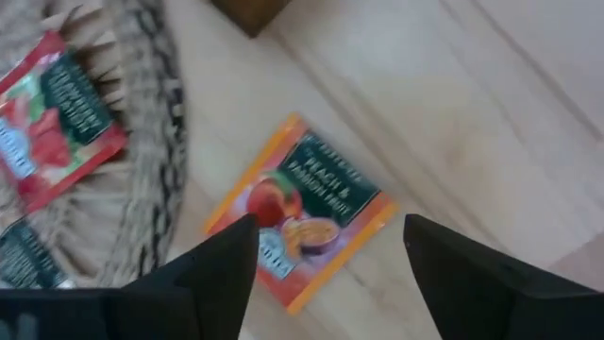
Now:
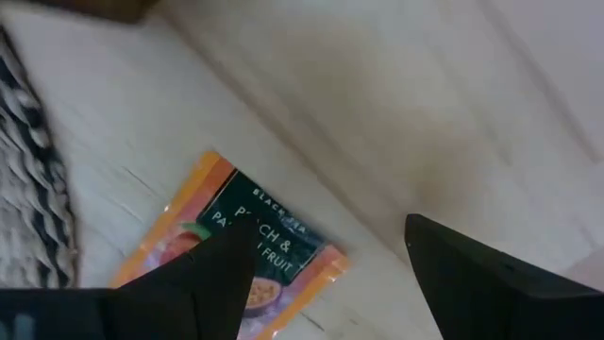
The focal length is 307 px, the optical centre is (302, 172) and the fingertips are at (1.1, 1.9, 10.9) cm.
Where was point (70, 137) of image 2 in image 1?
[196, 113]
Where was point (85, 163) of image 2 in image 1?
[202, 132]
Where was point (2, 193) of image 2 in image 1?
[144, 147]
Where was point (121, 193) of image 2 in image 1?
[222, 154]
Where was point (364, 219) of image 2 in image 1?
[403, 178]
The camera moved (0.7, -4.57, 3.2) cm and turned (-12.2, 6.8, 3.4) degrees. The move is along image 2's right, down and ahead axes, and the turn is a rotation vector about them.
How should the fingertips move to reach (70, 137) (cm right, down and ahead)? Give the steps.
In image 1: (196, 113)
Lens distortion: small
Corrected for the turn = (196, 113) rotated by (12.2, -6.8, -3.4) degrees = (138, 44)
Shift in y = 44 - 137 = -93 px
Pixels from centre = 44 - 172 = -128 px
Depth = (focal length * move down - pixels from centre * move ahead) / shift = (307 * (-4.57) - (-128) * 3.2) / (-93) = (-1402.99 - (-409.6)) / (-93) = -993.39 / (-93) = 10.7 cm
Right of the camera = (x - centre x) * depth / focal length = (70 - 302) * 10.7 / 307 = -8.1 cm
Down from the camera = (y - centre y) * depth / focal length = (137 - 172) * 10.7 / 307 = -1.2 cm
From the fingertips = (right, down, depth) - fingertips = (-8.1, -1.2, 10.7) - (1.1, 1.9, 10.9) = (-9.2, -3.1, -0.2) cm
If I closed now, would that point be between the fingertips? no
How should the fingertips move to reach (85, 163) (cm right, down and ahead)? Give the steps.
In image 1: (202, 132)
Lens distortion: small
Corrected for the turn = (202, 132) rotated by (12.2, -6.8, -3.4) degrees = (149, 67)
Shift in y = 67 - 163 = -96 px
Pixels from centre = 67 - 172 = -105 px
Depth = (focal length * move down - pixels from centre * move ahead) / shift = (307 * (-4.57) - (-105) * 3.2) / (-96) = (-1402.99 - (-336)) / (-96) = -1066.99 / (-96) = 11.1 cm
Right of the camera = (x - centre x) * depth / focal length = (85 - 302) * 11.1 / 307 = -7.8 cm
Down from the camera = (y - centre y) * depth / focal length = (163 - 172) * 11.1 / 307 = -0.3 cm
From the fingertips = (right, down, depth) - fingertips = (-7.8, -0.3, 11.1) - (1.1, 1.9, 10.9) = (-8.9, -2.2, 0.2) cm
If I closed now, would that point be between the fingertips? no
